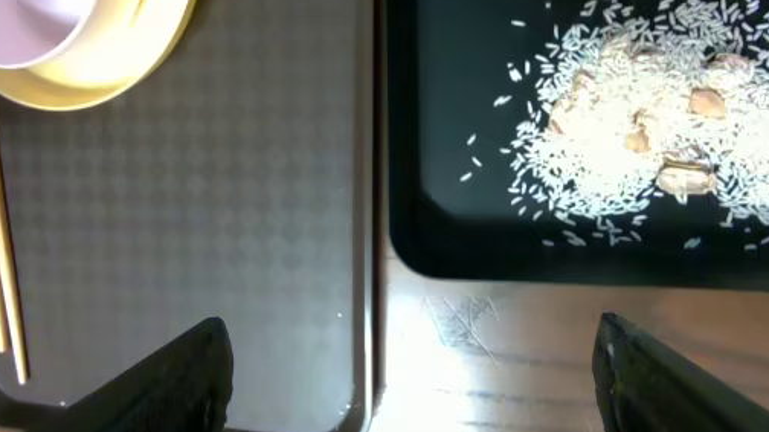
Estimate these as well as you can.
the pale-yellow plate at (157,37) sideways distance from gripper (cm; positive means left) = +14.7
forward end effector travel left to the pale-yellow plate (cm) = 22.8
